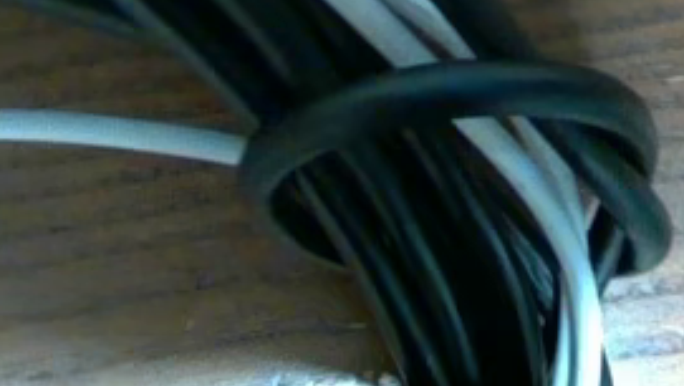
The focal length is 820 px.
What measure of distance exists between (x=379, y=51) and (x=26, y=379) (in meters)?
0.062

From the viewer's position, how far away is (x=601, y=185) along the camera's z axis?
0.080 meters

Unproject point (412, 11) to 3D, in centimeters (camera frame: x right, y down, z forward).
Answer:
(0.7, -1.7, 7.8)

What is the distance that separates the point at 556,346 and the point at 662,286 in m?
0.024

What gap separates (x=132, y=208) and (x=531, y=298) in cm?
4.7

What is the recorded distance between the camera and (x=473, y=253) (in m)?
0.087

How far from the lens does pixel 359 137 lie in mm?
76

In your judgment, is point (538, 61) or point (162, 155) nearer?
point (538, 61)

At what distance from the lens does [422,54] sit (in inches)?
3.08

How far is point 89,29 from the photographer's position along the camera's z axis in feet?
0.291

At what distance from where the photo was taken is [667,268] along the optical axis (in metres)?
0.104

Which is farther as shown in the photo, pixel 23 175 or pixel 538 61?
pixel 23 175

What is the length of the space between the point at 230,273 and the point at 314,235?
0.017m

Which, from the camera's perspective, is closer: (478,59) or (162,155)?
(478,59)

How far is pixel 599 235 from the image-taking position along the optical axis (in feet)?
0.288

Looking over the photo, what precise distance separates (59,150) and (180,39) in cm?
2.6

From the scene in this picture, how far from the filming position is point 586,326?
0.086 m

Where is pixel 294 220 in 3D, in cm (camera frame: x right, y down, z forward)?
(-0.5, 0.3, 8.8)

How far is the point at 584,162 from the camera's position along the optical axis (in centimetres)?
7.8

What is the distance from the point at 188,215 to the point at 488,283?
36mm

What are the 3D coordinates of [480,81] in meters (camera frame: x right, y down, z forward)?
(0.012, -0.010, 0.072)
